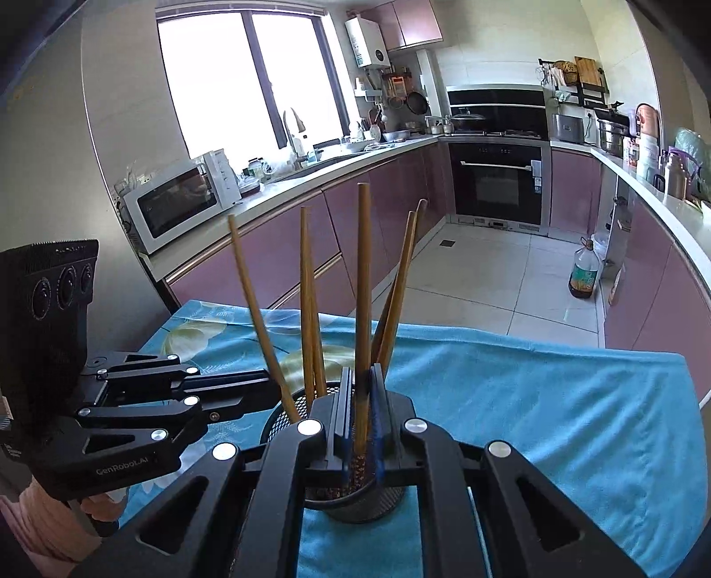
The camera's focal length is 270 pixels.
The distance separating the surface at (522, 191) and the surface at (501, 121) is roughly 69 centimetres.
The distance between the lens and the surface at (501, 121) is 166 centimetres.
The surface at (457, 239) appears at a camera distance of 201 centimetres.
